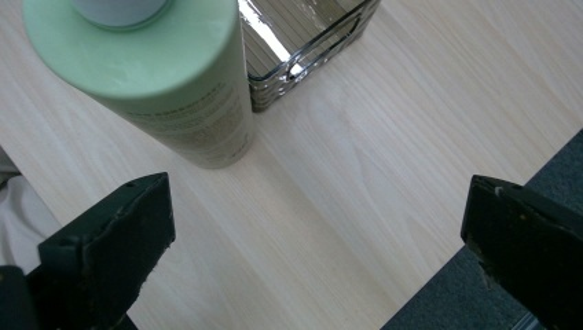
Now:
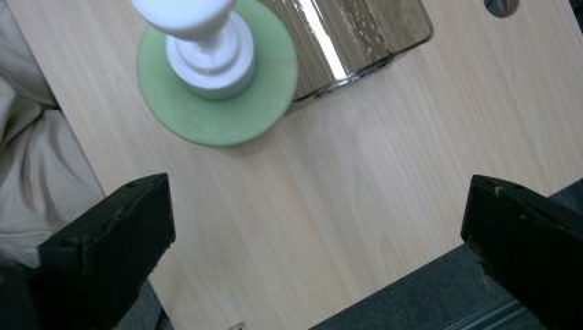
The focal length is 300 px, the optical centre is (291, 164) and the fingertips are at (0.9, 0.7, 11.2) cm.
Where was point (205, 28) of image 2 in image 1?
out of view
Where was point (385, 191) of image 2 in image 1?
[396, 168]
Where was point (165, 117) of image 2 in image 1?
[72, 73]
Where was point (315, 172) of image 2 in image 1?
[311, 165]
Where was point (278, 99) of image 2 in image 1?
[216, 20]
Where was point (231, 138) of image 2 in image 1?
[167, 81]
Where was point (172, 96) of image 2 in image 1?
[75, 42]
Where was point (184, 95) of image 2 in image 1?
[89, 34]
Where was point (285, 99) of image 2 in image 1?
[226, 20]
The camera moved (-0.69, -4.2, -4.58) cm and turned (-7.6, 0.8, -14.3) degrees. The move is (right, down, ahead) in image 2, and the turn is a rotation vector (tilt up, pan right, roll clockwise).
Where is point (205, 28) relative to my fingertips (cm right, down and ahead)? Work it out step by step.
In image 1: out of view, so can't triangulate
Depth: about 7.9 cm
Right of the camera = (x - centre x) * depth / focal length = (205 - 291) * 7.9 / 300 = -2.3 cm
Down from the camera = (y - centre y) * depth / focal length = (28 - 164) * 7.9 / 300 = -3.6 cm
From the fingertips = (right, down, depth) - fingertips = (-2.3, -3.6, 7.9) - (0.9, 0.7, 11.2) = (-3.2, -4.3, -3.3) cm
Would closing now pinch that exact spot? no
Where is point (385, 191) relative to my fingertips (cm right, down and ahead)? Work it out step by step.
In image 1: (396, 168)
Lens distortion: small
With the camera's turn undone = (396, 168) rotated by (7.6, -0.8, 14.3) degrees = (392, 154)
Disparity in y = 154 - 191 = -37 px
Pixels from centre = 154 - 164 = -10 px
Depth = (focal length * move down - pixels from centre * move ahead) / disparity = (300 * (-4.2) - (-10) * (-4.58)) / (-37) = (-1260 - 45.8) / (-37) = -1305.8 / (-37) = 35.3 cm
Right of the camera = (x - centre x) * depth / focal length = (385 - 291) * 35.3 / 300 = 11.1 cm
Down from the camera = (y - centre y) * depth / focal length = (191 - 164) * 35.3 / 300 = 3.2 cm
From the fingertips = (right, down, depth) - fingertips = (11.1, 3.2, 35.3) - (0.9, 0.7, 11.2) = (10.2, 2.5, 24.1) cm
Would closing now pinch that exact spot? no
